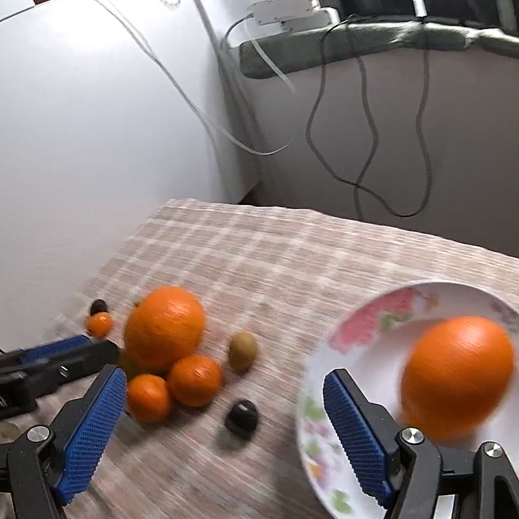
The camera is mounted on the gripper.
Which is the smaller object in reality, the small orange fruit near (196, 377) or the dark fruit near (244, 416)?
The dark fruit.
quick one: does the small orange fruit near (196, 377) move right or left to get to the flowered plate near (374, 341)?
Right.
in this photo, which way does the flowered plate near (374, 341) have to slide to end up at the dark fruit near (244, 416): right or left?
Left.
